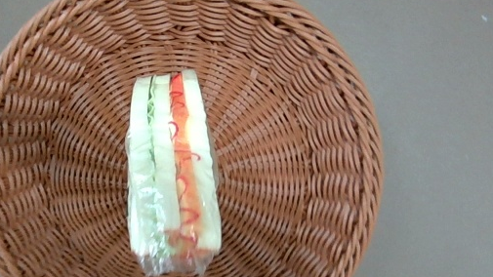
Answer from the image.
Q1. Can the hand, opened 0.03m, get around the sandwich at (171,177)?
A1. No.

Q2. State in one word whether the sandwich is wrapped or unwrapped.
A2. Wrapped

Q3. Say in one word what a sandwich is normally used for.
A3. Eating

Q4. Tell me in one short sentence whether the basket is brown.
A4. Yes, the basket is brown.

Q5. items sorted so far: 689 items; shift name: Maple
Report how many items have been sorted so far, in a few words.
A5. 689 items

